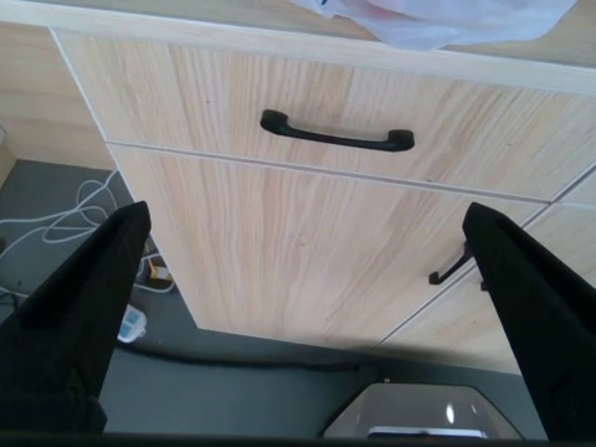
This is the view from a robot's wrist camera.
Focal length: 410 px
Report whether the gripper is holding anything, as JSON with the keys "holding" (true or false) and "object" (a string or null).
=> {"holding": false, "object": null}
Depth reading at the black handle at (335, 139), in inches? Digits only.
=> 13.4
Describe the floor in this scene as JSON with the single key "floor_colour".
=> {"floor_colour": "grey"}
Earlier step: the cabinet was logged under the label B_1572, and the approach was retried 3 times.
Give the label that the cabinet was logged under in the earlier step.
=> The cabinet was logged under the label B_1572.
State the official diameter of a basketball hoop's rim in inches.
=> A standard basketball rim is 18 inches in diameter.
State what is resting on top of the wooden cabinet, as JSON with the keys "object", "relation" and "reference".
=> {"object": "translucent plastic bag", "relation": "on", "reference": "wooden cabinet"}
